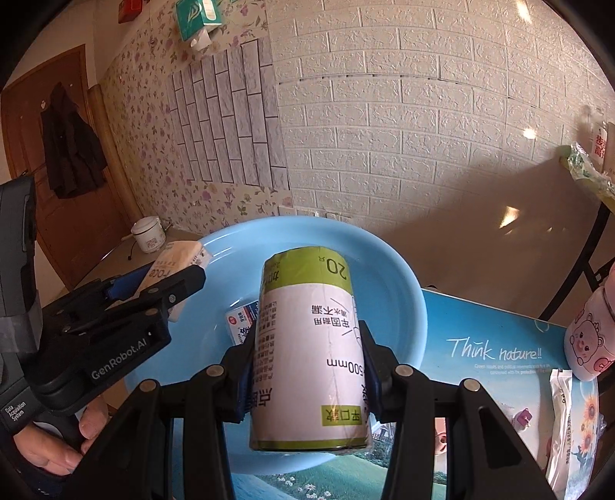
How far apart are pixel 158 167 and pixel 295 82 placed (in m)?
1.072

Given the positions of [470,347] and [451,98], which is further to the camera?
[451,98]

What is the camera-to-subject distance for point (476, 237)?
0.606 m

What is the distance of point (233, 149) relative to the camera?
0.844 metres

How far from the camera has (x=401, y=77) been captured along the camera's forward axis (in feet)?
1.420

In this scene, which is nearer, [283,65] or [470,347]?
[470,347]

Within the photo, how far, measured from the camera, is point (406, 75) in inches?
16.61

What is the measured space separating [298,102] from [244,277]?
617 millimetres

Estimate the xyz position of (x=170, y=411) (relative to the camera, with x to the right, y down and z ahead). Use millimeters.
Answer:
(-49, 52, 60)

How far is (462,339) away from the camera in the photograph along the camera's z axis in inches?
8.76

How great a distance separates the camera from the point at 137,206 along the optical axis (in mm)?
1646

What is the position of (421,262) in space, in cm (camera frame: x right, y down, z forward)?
(40.2, -0.7, 77.3)

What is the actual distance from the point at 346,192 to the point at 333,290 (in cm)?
70.8

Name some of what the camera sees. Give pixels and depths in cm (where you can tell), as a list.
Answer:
- long white sachet (559, 423)
- pink bear bottle (592, 339)
- basin (404, 292): 17.4 cm
- tissue pack (177, 258): 15.8 cm
- small flat packet (240, 319): 24.7 cm

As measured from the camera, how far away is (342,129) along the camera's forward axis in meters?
0.614

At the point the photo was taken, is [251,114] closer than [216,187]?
Yes

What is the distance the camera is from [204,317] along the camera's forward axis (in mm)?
254

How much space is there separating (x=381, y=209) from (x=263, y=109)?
53.2 cm
